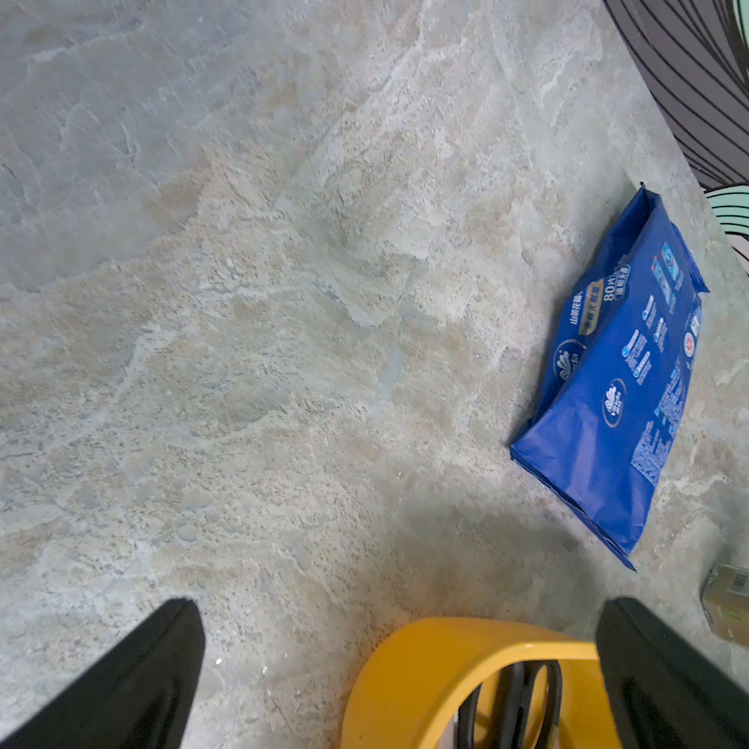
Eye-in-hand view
the blue wipes pack at (593, 443) long side	20 centimetres
range to the blue wipes pack at (593, 443)	25 centimetres
